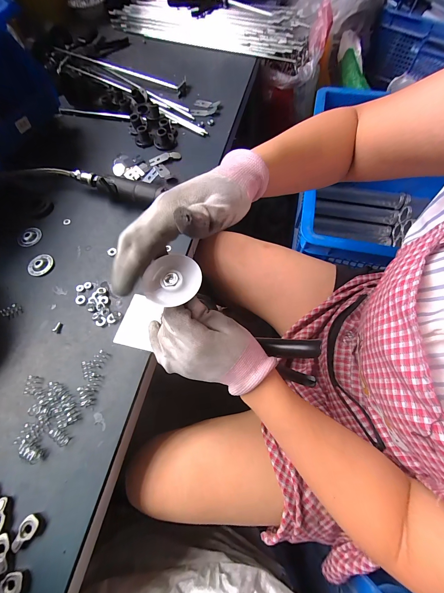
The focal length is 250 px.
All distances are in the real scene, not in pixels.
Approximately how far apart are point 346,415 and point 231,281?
0.278m

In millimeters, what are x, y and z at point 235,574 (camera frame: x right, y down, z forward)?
(18, 359, 327)

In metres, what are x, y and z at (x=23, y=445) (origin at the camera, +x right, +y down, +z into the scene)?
(-0.224, 0.169, 0.286)

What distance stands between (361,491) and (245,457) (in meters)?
0.133

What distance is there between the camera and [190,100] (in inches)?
23.66

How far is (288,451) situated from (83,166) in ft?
2.204

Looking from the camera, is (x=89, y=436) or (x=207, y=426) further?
(x=207, y=426)

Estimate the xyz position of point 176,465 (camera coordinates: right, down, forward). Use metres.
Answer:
(-0.058, 0.215, 0.322)

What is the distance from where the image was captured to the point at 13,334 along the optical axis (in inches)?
14.07

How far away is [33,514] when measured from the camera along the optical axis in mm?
263

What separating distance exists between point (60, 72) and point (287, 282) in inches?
31.30

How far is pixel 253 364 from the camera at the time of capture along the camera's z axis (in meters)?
0.253

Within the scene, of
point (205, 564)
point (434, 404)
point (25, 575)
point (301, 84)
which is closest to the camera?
point (434, 404)

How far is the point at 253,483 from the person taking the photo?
316 mm

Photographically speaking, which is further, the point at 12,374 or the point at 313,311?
the point at 313,311

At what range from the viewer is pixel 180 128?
55.4 cm

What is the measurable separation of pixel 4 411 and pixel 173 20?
43.93 inches

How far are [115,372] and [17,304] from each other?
0.626 feet

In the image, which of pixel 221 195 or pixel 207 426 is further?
pixel 207 426

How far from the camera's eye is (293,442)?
0.256m

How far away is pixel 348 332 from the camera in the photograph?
0.375m

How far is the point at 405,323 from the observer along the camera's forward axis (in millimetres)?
214

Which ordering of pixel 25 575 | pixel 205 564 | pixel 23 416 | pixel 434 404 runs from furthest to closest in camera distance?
pixel 205 564, pixel 23 416, pixel 25 575, pixel 434 404
